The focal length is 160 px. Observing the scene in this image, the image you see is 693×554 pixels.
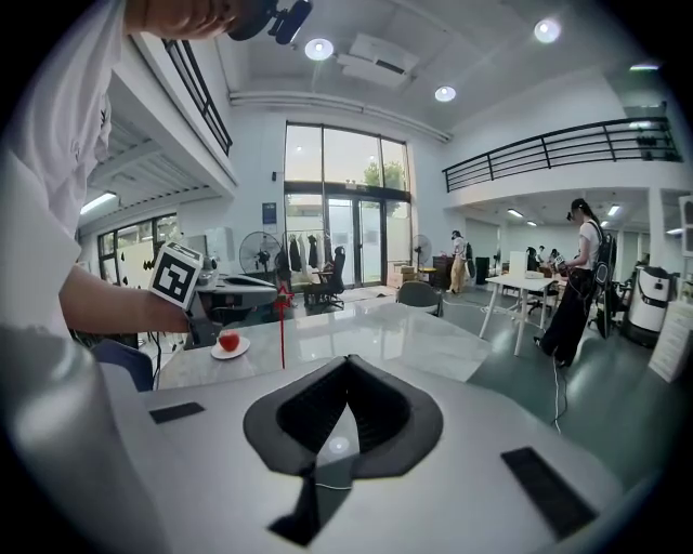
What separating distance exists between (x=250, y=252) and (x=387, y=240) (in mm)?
3290

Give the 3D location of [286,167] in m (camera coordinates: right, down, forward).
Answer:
(-1.368, -2.452, 3.134)

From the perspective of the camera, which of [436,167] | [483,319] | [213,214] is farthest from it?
[436,167]

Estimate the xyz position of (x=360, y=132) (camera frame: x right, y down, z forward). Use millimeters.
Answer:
(330, -3859, 3533)

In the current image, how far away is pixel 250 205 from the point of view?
2.86 meters

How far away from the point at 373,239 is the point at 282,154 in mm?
2927

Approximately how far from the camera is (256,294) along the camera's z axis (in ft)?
0.80

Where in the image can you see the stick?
(282,334)

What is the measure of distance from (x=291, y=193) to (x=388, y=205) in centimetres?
246.3

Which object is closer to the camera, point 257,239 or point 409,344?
point 409,344

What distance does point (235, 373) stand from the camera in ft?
1.33

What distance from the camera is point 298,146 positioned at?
312.8 centimetres

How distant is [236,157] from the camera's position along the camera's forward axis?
8.383 feet

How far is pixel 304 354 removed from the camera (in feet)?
1.75

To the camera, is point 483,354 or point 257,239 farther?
point 257,239

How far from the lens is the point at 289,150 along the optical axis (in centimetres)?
308.6

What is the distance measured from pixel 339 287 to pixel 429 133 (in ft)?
17.02

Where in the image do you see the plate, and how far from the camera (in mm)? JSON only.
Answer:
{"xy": [220, 354], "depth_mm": 474}

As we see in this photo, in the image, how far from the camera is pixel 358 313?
2.881ft
